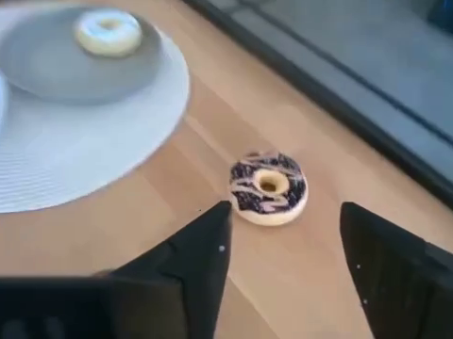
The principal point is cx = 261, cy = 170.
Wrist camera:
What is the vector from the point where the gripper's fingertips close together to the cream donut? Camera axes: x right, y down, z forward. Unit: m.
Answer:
(-0.212, -0.202, 0.296)
